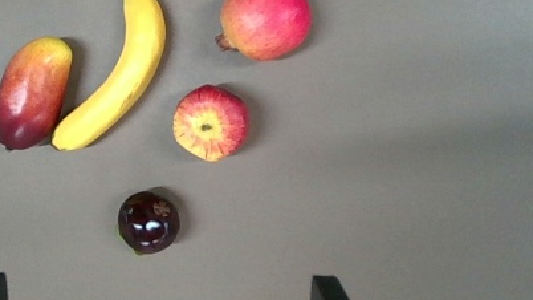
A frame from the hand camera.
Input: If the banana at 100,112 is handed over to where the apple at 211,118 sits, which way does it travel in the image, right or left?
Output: Right
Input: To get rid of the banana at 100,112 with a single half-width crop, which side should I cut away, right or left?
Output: Left
